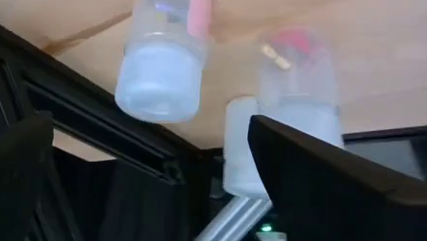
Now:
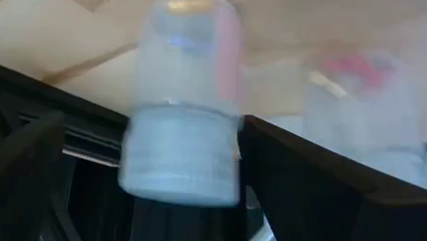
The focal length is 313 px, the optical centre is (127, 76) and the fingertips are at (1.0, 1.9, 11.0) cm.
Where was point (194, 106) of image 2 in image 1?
[175, 43]
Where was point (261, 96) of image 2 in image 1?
[225, 75]
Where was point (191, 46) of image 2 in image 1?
[173, 10]
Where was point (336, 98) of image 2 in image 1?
[281, 69]
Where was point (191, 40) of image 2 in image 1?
[173, 4]
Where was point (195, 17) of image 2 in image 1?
out of view
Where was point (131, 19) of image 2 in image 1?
out of view
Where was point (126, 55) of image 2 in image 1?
[119, 26]
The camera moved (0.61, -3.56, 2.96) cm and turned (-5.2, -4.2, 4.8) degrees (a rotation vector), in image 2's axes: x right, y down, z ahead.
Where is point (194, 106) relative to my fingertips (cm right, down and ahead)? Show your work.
Match in image 1: (175, 43)
Lens distortion: small
Corrected for the turn = (175, 43) rotated by (5.2, 4.2, -4.8) degrees = (195, 8)
Disparity in y = 8 - 106 = -98 px
Pixels from centre = 8 - 76 = -68 px
Depth = (focal length × move down - pixels from centre × move ahead) / disparity = (313 × (-3.56) - (-68) × 2.96) / (-98) = (-1114.28 - (-201.28)) / (-98) = -913 / (-98) = 9.3 cm
Right of the camera = (x - centre x) × depth / focal length = (194 - 127) × 9.3 / 313 = 2.0 cm
Down from the camera = (y - centre y) × depth / focal length = (106 - 76) × 9.3 / 313 = 0.9 cm
From the fingertips = (right, down, depth) - fingertips = (2.0, 0.9, 9.3) - (1.0, 1.9, 11.0) = (1.0, -1.0, -1.7) cm
Between the fingers? maybe
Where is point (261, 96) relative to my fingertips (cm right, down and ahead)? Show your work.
Match in image 1: (225, 75)
Lens distortion: small
Corrected for the turn = (225, 75) rotated by (5.2, 4.2, -4.8) degrees = (250, 37)
Disparity in y = 37 - 96 = -59 px
Pixels from centre = 37 - 76 = -39 px
Depth = (focal length × move down - pixels from centre × move ahead) / disparity = (313 × (-3.56) - (-39) × 2.96) / (-59) = (-1114.28 - (-115.44)) / (-59) = -998.84 / (-59) = 16.9 cm
Right of the camera = (x - centre x) × depth / focal length = (261 - 127) × 16.9 / 313 = 7.2 cm
Down from the camera = (y - centre y) × depth / focal length = (96 - 76) × 16.9 / 313 = 1.1 cm
From the fingertips = (right, down, depth) - fingertips = (7.2, 1.1, 16.9) - (1.0, 1.9, 11.0) = (6.2, -0.8, 5.9) cm
Between the fingers? no
